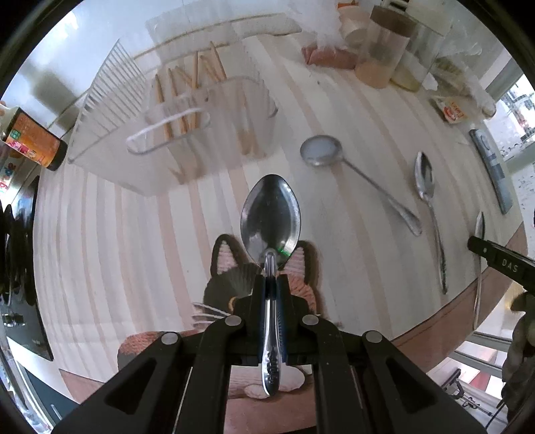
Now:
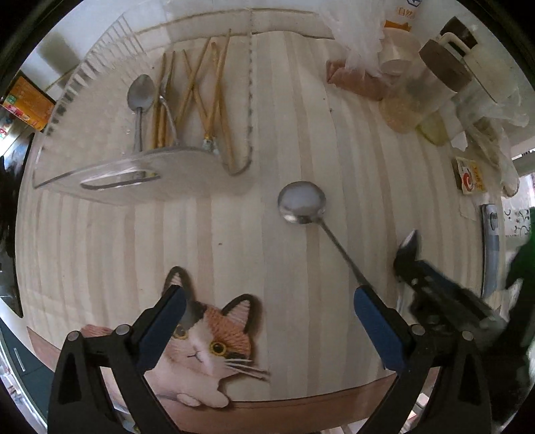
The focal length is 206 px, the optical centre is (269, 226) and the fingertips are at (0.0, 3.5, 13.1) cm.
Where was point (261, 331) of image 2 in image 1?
[322, 277]
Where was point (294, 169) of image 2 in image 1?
[305, 129]
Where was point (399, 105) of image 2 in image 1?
[369, 65]
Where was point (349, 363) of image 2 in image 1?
[412, 292]
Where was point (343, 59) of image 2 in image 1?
[314, 42]
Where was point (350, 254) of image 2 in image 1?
[375, 182]
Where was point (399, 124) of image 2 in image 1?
[375, 80]
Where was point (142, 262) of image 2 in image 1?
[184, 243]
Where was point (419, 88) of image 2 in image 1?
[380, 48]
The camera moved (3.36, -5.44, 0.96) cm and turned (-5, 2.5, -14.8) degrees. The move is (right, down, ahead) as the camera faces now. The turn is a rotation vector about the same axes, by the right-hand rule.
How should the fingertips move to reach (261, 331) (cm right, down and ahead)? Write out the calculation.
Match in image 1: (322, 277)
Lens distortion: too large to triangulate
Estimated depth ≈ 16.4 cm
Right of the camera ≈ -0.7 cm
Down from the camera ≈ 9.2 cm
From the fingertips = (right, down, depth) - fingertips = (-0.7, 9.2, 16.4) - (0.0, 3.5, 13.1) = (-0.7, 5.7, 3.3) cm
Between the fingers? no
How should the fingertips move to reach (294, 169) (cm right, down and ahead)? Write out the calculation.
Match in image 1: (305, 129)
Lens distortion: too large to triangulate
Estimated depth ≈ 17.8 cm
Right of the camera ≈ 2.2 cm
Down from the camera ≈ -5.1 cm
From the fingertips = (right, down, depth) - fingertips = (2.2, -5.1, 17.8) - (0.0, 3.5, 13.1) = (2.2, -8.6, 4.7) cm
Between the fingers? no
